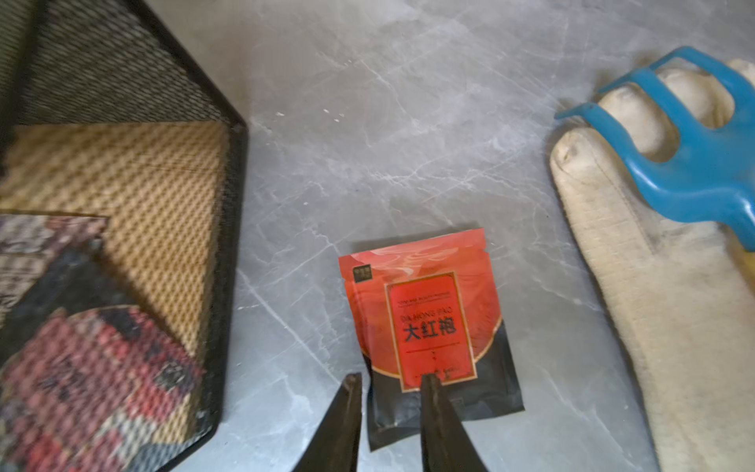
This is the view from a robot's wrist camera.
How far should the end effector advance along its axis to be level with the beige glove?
Looks like 4.8cm.
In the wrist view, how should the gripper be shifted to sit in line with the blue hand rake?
Adjust 15.2cm right and 5.1cm up.
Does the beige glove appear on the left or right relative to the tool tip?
Right, as far as I can tell.
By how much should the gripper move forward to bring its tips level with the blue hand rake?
I'd say 6.4cm.
